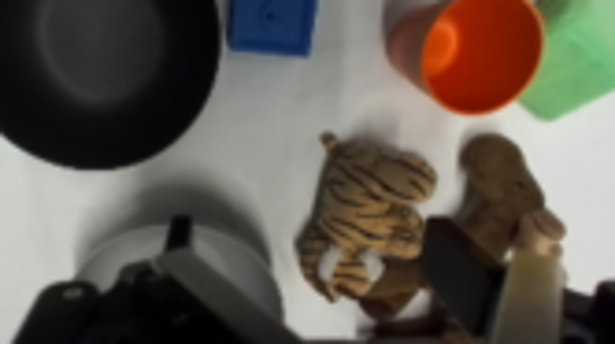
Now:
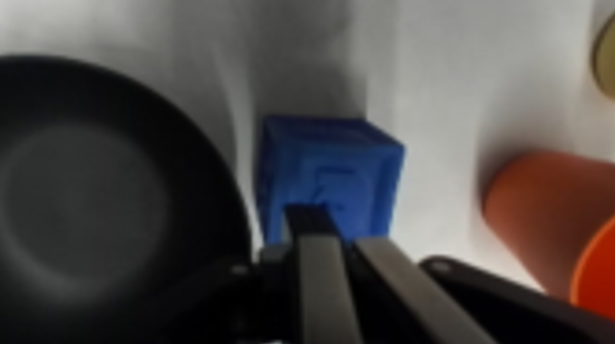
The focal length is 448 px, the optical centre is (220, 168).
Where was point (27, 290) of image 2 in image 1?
[61, 99]
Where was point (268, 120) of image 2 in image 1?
out of view
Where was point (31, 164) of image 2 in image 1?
[67, 2]
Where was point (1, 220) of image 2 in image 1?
[44, 44]
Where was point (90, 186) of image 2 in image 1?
[109, 21]
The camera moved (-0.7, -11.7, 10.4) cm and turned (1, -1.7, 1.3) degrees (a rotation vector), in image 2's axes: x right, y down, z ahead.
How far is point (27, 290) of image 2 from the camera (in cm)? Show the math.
Same point in image 1: (61, 99)
Lens distortion: small
Corrected for the turn = (61, 99) rotated by (-1, 1.7, -1.3) degrees = (75, 111)
Shift in y = 111 - 290 = -179 px
Pixels from centre = 111 - 168 = -57 px
Depth = (focal length * move down - pixels from centre * move ahead) / shift = (448 * (-11.7) - (-57) * 10.4) / (-179) = (-5241.6 - (-592.8)) / (-179) = -4648.8 / (-179) = 26.0 cm
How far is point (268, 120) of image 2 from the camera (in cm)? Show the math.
Same point in image 1: out of view, so can't triangulate
Depth ~ 23.2 cm
